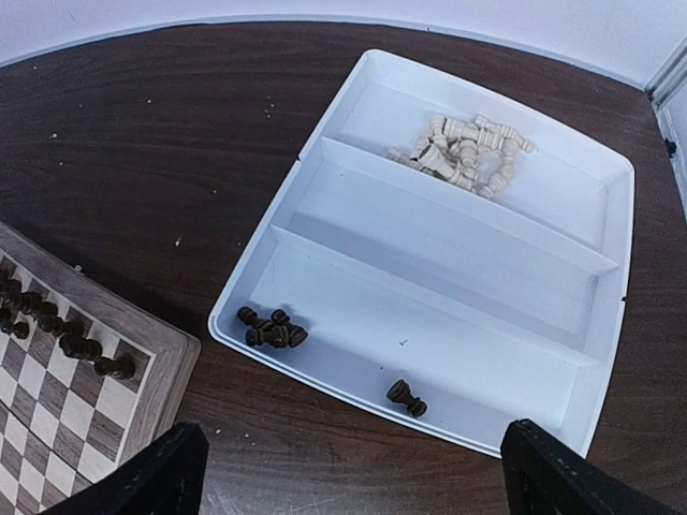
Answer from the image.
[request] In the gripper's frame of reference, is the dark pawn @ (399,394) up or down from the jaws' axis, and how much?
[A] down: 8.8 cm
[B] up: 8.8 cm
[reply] A
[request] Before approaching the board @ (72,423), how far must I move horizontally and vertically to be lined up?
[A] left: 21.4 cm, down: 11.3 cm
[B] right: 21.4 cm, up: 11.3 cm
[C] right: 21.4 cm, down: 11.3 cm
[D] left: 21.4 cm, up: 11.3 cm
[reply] A
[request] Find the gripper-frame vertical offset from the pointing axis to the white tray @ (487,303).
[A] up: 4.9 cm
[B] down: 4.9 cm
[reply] B
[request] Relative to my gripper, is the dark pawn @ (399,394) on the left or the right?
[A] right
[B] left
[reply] A
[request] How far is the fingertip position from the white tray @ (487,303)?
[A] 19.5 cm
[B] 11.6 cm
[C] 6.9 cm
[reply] A
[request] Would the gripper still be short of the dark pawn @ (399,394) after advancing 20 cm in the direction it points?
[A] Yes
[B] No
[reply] B
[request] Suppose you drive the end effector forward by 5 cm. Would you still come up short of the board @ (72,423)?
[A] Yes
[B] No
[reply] A
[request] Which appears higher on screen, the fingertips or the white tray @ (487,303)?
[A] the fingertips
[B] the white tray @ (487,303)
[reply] B
